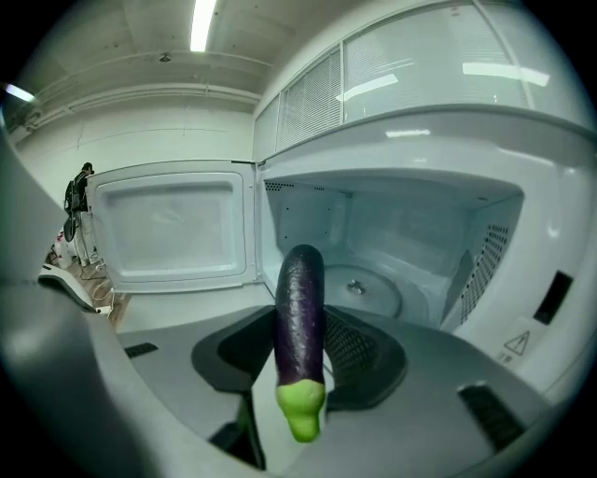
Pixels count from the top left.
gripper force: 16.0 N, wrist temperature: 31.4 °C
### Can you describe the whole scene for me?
A fisheye view shows a gripper holding a purple eggplant with a green end in front of a white microwave whose door is wide open. The turntable inside is bare. Behind the door, a person in dark clothing with a bag stands in a room with pale walls and bright ceiling lights.

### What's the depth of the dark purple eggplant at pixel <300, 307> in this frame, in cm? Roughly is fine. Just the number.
9

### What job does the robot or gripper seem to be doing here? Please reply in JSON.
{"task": "putting the eggplant into or taking it out of the open microwave"}

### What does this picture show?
A gripper holds an eggplant with a green end in front of an open, empty microwave.

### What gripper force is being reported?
16.0 N

